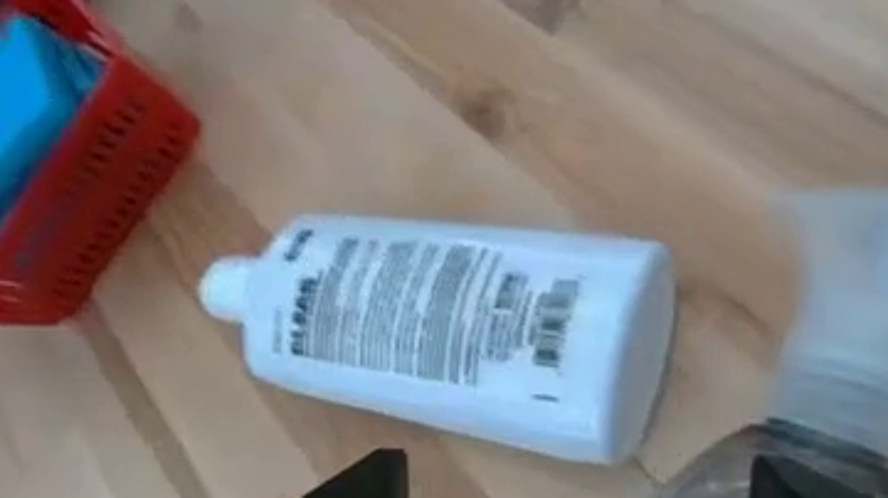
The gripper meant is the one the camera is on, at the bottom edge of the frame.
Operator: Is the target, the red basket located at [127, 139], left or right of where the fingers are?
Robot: Left for the red basket located at [127, 139].
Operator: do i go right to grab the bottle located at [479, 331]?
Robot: No.
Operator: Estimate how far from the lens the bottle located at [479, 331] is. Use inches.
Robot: Maybe 9.3 inches.
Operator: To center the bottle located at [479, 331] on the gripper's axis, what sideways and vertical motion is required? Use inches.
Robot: The gripper should go 0.7 inches left and 0.9 inches down.
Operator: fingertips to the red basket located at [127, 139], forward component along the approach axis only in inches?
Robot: The red basket located at [127, 139]: 10.5 inches.
